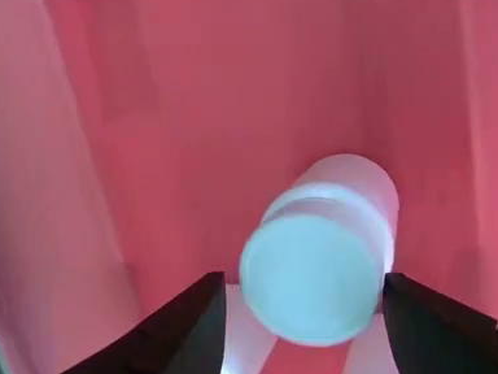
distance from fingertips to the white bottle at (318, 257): 1 centimeter
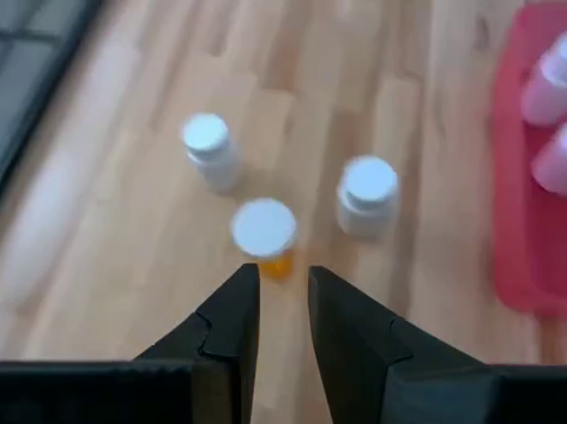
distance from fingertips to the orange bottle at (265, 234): 16 centimeters
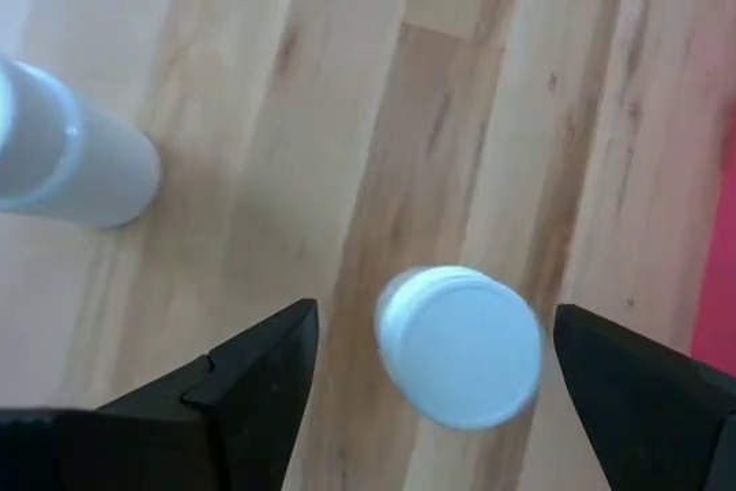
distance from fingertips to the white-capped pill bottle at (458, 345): 1 centimeter
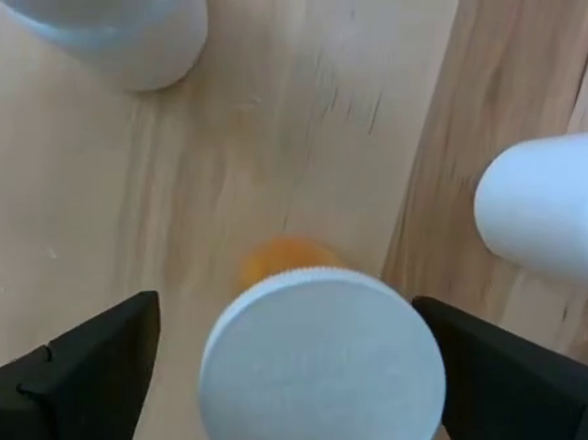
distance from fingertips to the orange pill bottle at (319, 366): 3 centimeters
